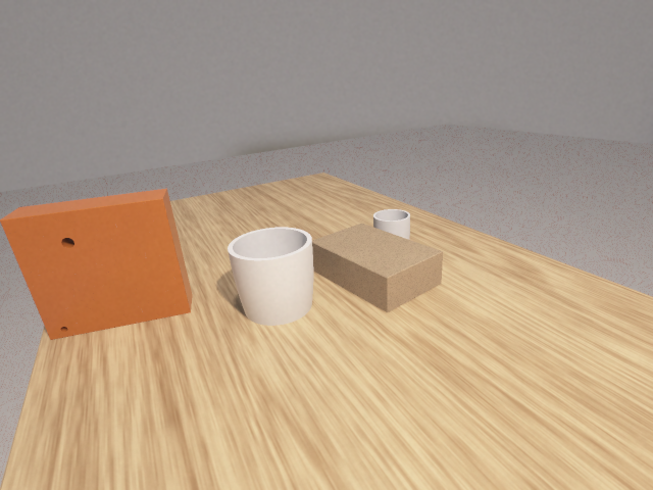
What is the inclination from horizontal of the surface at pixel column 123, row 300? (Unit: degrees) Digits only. 90
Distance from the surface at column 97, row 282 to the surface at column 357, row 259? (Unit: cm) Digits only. 25.6
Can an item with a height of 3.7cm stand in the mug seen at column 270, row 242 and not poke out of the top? yes
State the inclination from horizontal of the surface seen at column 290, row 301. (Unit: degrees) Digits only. 84
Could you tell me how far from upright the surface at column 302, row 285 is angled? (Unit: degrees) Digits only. 5
